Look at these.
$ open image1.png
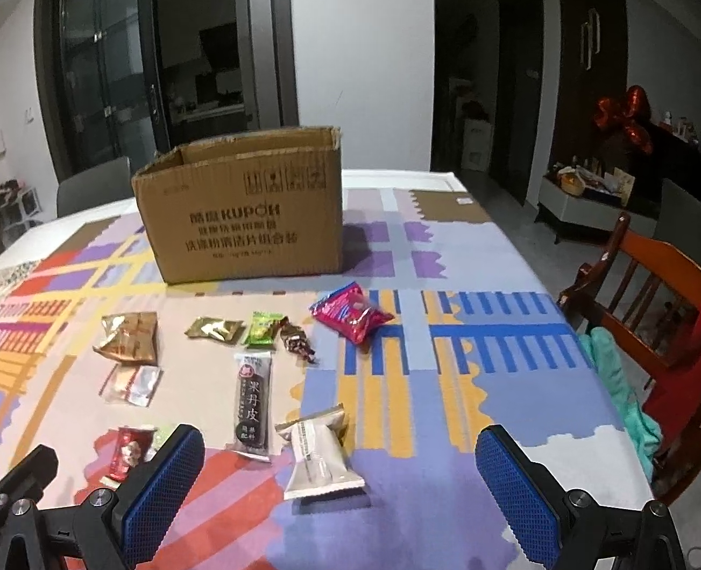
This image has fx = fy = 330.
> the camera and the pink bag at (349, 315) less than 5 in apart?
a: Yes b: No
b
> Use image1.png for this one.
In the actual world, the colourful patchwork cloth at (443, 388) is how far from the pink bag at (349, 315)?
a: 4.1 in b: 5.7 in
a
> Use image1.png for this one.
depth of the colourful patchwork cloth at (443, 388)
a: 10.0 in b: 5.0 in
a
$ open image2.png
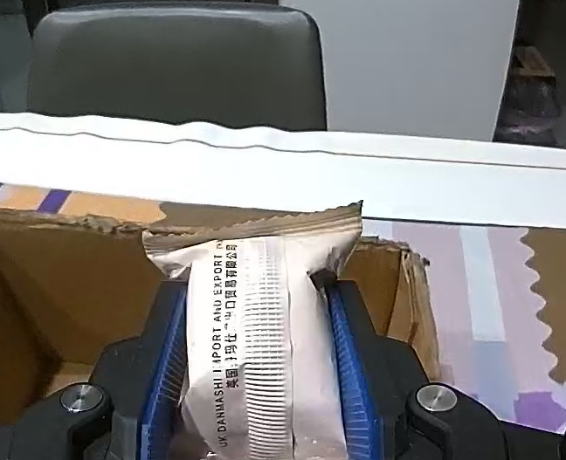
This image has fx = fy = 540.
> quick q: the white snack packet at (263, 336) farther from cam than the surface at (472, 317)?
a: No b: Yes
a
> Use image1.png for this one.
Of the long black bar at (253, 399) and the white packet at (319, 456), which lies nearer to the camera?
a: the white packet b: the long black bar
a
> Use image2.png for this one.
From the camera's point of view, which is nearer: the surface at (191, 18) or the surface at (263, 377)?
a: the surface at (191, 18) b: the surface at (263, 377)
b
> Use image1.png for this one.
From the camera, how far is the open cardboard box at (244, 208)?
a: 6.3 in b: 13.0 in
b
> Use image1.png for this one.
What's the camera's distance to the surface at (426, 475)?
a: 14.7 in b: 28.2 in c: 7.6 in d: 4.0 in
c
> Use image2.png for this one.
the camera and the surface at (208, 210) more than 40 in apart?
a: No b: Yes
a
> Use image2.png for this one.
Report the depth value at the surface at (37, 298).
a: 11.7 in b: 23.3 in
a
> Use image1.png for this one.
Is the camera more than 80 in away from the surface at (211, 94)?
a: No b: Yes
b
